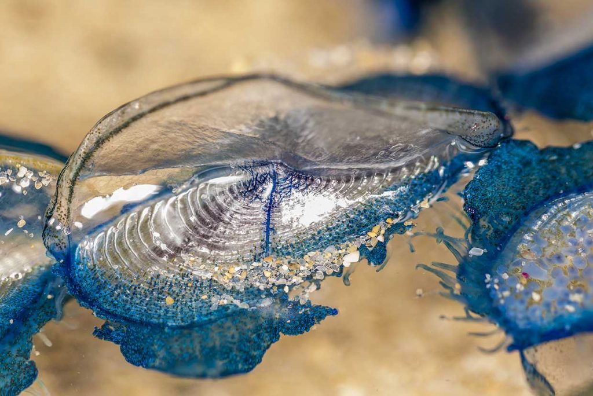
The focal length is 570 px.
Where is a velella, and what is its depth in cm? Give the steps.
Position in the image: (243, 211)
Edge pixels: (65, 278), (492, 114)
Apparent size = sqrt((492 - 65)^2 + (278 - 114)^2) = 457 px
Actual size: about 4.1 cm
Depth = focal length * actual size / apparent size = 570 * 4.1 / 457 = 5.1 cm
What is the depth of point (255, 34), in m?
0.062
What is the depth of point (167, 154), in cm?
5.0
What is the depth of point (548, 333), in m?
0.048
